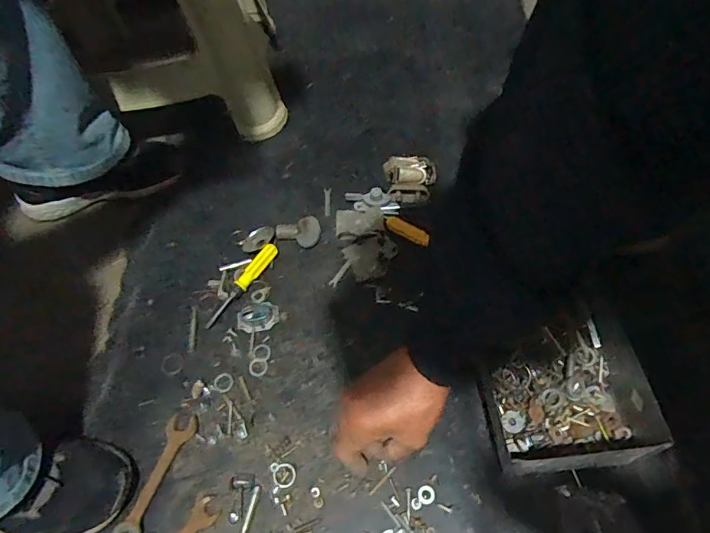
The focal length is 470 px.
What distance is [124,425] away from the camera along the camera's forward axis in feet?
1.647

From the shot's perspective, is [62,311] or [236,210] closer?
[62,311]

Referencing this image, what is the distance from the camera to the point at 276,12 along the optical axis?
33.37 inches

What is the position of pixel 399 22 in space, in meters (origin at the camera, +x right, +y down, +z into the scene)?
(0.082, -0.451, 0.859)

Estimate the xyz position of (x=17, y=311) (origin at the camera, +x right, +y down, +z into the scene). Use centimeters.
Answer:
(-40.1, 5.3, 55.4)

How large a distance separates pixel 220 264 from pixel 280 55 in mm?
442

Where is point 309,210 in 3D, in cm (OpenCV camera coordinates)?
(-6.4, -7.9, 66.3)

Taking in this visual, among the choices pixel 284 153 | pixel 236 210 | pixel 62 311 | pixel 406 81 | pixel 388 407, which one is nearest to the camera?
pixel 388 407

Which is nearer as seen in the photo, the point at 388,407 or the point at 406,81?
the point at 388,407

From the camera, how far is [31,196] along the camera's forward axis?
2.063 feet

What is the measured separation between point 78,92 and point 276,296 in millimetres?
328

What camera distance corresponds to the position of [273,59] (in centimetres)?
82.3

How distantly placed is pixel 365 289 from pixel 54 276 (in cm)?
39.6

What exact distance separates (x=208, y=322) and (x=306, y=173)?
269mm

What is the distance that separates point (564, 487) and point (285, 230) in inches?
16.91

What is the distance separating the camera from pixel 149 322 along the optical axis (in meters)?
0.575

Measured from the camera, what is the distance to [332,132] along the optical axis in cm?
74.4

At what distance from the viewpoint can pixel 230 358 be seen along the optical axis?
21.28 inches

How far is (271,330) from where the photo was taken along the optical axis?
1.828 ft

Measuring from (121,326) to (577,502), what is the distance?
534 mm

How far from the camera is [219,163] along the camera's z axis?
69.7cm

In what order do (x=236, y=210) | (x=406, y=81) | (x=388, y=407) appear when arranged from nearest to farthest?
1. (x=388, y=407)
2. (x=236, y=210)
3. (x=406, y=81)

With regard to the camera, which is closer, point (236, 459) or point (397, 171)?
point (236, 459)
